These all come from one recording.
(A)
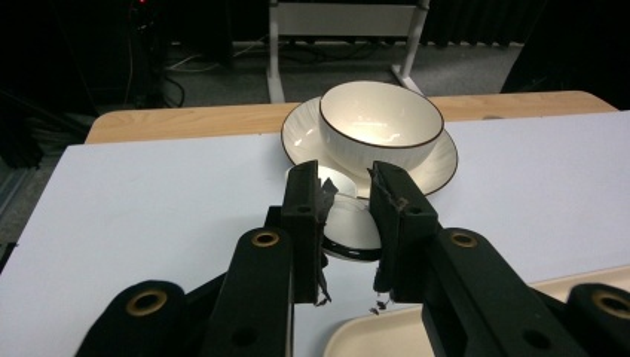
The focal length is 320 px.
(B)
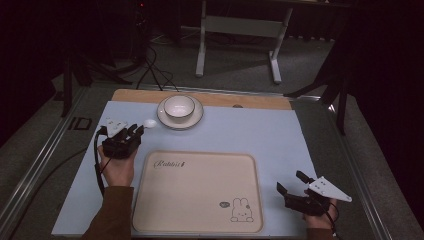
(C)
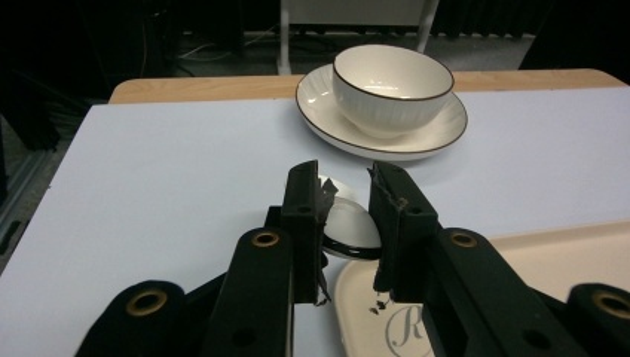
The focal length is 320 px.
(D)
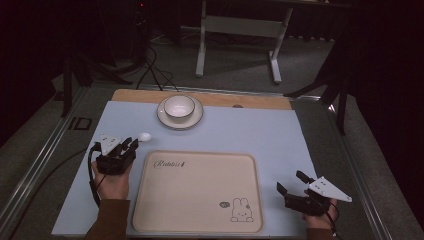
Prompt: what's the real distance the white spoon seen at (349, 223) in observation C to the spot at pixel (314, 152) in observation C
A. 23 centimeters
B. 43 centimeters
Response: A

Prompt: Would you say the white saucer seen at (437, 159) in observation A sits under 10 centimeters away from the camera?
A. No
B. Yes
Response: A

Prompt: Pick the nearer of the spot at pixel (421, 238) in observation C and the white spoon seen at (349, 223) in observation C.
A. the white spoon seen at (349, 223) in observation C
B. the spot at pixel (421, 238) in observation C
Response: B

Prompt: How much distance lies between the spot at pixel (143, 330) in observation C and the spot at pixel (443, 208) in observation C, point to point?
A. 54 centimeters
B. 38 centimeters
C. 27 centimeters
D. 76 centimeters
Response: C

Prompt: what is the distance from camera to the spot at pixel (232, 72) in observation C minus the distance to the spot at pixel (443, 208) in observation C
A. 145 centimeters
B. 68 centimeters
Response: A

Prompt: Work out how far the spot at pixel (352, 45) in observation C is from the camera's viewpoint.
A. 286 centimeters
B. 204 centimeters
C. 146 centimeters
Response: B

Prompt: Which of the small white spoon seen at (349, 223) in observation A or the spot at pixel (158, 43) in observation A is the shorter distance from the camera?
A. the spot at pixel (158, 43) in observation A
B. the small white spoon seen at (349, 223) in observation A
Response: B

